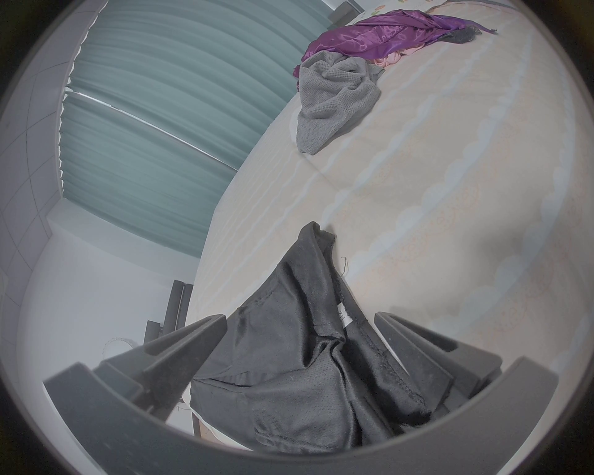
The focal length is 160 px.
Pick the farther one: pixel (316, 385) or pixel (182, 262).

pixel (182, 262)

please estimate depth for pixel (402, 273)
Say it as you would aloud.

ten centimetres

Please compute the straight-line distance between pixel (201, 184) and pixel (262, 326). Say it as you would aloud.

one hundred seventy-nine centimetres

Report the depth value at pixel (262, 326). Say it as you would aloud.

seventeen centimetres

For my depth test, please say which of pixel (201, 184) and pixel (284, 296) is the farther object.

pixel (201, 184)

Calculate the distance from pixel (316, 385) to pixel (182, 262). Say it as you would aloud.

two hundred sixty-six centimetres

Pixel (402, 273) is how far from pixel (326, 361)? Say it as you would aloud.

eight centimetres

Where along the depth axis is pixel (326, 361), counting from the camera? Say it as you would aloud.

ten centimetres

